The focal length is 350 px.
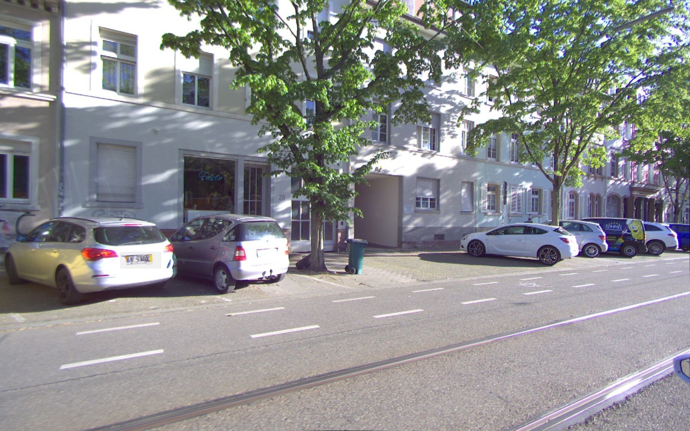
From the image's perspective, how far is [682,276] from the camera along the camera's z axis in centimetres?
979

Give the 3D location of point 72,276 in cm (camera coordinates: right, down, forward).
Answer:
(-474, 97, 610)

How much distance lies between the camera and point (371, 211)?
767 inches

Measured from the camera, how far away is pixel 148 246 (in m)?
6.65

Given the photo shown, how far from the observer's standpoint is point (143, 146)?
11647 mm

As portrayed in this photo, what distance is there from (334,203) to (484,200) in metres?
14.1

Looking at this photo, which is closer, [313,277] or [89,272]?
[89,272]

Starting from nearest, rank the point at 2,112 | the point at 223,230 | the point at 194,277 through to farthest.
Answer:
the point at 223,230 < the point at 194,277 < the point at 2,112

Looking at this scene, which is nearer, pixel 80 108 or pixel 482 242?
pixel 80 108

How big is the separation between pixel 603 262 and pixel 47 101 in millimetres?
19663

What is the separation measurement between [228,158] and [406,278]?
1004 cm

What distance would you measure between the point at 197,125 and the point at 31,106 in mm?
4442

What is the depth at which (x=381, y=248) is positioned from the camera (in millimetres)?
15348

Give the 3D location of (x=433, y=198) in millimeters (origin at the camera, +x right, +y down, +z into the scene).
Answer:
(4517, -981, 18640)

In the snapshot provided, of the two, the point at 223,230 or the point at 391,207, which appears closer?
the point at 223,230

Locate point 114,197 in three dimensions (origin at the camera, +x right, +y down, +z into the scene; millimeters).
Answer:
(-7462, -646, 11343)

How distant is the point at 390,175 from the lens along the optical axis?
18.0 m

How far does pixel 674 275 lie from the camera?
32.6 ft

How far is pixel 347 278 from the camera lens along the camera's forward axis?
28.9 ft

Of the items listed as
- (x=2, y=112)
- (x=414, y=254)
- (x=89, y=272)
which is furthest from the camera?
(x=414, y=254)

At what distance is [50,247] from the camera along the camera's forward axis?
6.53 m

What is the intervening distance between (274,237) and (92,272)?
3297 mm

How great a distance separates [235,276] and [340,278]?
8.33 feet
